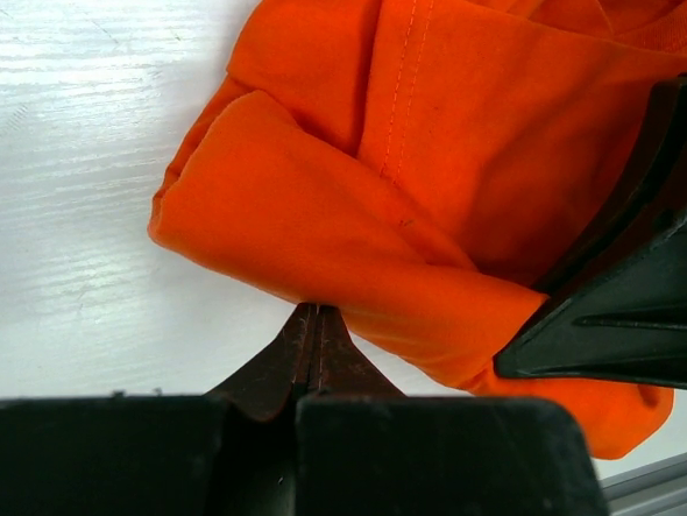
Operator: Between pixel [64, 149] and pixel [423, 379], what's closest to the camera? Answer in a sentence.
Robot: The nearer one is pixel [64, 149].
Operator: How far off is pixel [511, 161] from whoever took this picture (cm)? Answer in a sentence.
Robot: The depth is 19.5 centimeters.
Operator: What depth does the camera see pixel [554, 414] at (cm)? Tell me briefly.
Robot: 3.3 centimeters from the camera.
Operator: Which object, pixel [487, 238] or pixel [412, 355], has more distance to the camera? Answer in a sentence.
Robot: That would be pixel [487, 238].
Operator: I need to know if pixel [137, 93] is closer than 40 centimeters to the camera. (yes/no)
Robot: yes
